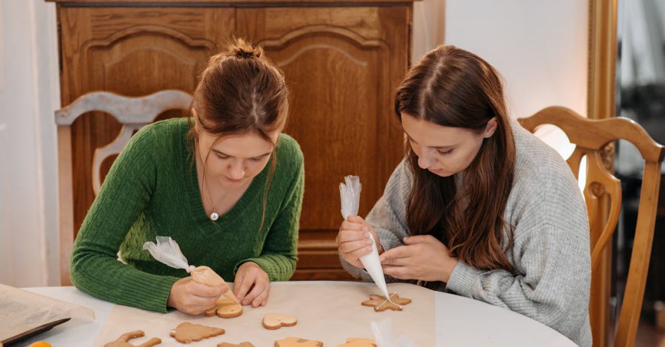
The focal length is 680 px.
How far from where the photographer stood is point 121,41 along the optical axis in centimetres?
254

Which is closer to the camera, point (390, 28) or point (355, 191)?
point (355, 191)

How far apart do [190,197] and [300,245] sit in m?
0.94

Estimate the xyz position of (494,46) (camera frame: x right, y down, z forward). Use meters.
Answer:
(0.69, -0.54, 2.87)

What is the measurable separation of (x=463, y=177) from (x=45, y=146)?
7.79ft

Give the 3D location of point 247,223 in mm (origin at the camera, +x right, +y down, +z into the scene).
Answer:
(-232, 137, 1848)

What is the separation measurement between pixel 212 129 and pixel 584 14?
1.93m

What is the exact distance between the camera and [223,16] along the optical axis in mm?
2549

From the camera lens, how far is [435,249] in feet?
5.45

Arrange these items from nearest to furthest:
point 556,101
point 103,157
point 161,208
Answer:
point 161,208, point 103,157, point 556,101

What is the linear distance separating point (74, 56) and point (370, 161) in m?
1.18

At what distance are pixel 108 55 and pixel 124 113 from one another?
0.91ft

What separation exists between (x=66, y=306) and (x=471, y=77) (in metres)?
1.00

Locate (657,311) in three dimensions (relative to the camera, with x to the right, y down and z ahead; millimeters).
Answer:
(1292, 549, 2689)

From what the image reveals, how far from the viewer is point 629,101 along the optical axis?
8.85 ft

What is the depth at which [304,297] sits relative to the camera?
60.0 inches

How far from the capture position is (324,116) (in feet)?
8.61

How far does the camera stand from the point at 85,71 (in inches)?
99.5

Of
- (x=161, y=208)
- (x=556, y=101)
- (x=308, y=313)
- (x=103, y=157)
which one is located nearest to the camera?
(x=308, y=313)

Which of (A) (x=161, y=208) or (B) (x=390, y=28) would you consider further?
(B) (x=390, y=28)

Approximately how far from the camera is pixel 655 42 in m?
2.60

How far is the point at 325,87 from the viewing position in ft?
8.56
